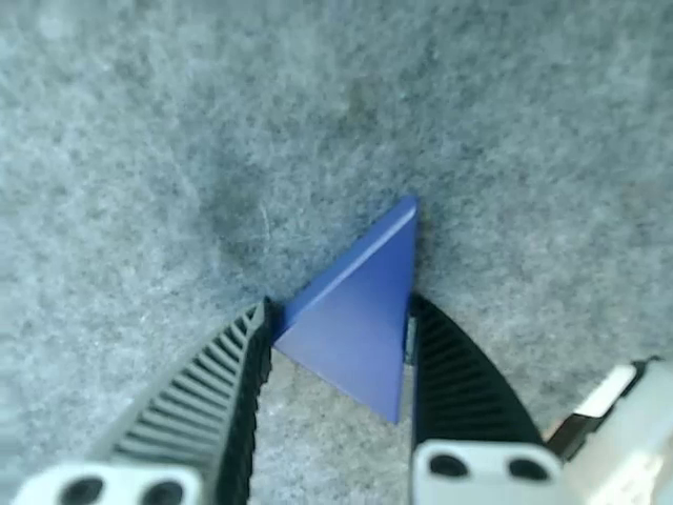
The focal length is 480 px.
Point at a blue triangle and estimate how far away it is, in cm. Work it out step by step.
Location: (344, 325)
Edges: (294, 298), (407, 310)
Apparent size = √((407 − 294)² + (310 − 298)²) = 114 px
True size ≈ 2.5 cm
Distance = focal length × true size ÷ apparent size = 480 × 2.5 ÷ 114 = 10.5 cm
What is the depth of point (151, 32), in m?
0.08
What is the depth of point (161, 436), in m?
0.08
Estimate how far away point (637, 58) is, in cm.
9.4
